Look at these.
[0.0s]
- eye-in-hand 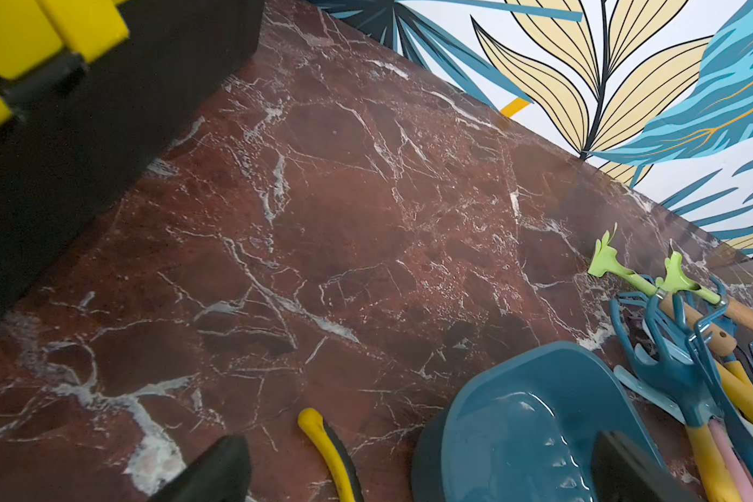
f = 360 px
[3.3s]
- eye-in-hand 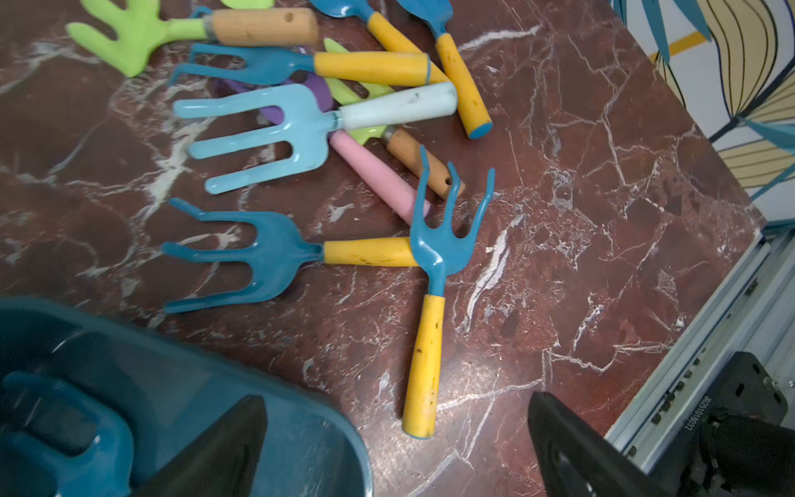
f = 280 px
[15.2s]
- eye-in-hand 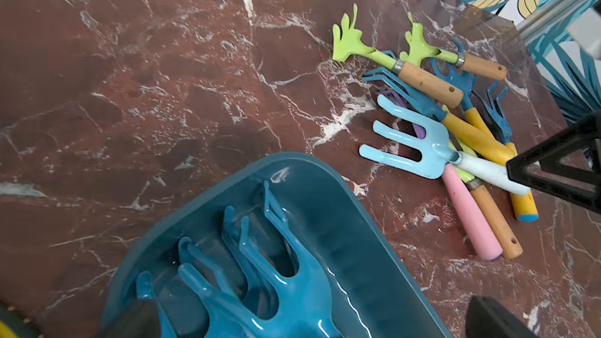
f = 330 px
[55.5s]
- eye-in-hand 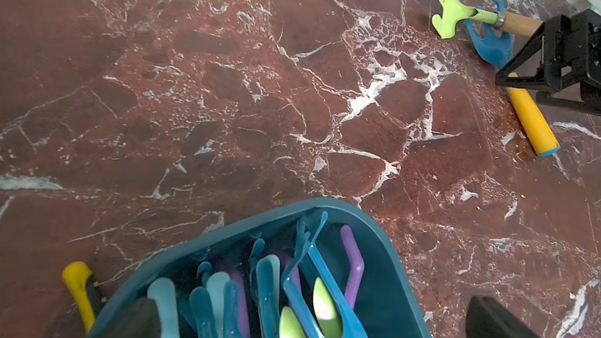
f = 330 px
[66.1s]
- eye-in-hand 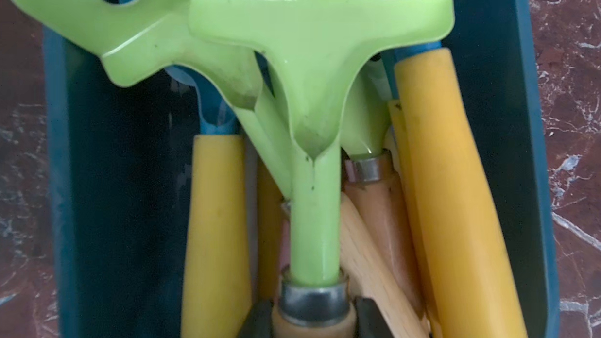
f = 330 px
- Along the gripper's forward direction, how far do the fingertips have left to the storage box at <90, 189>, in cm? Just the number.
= 2.1
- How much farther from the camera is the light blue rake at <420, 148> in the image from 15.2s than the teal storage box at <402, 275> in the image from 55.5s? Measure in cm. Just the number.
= 17.5
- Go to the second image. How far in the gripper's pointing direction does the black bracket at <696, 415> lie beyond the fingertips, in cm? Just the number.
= 12.0
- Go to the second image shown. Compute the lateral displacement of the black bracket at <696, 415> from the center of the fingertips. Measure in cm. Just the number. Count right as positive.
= +30.9
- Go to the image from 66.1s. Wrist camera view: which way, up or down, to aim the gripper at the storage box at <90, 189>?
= up
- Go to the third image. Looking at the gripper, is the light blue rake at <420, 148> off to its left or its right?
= right
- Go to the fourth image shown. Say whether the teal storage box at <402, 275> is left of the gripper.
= no
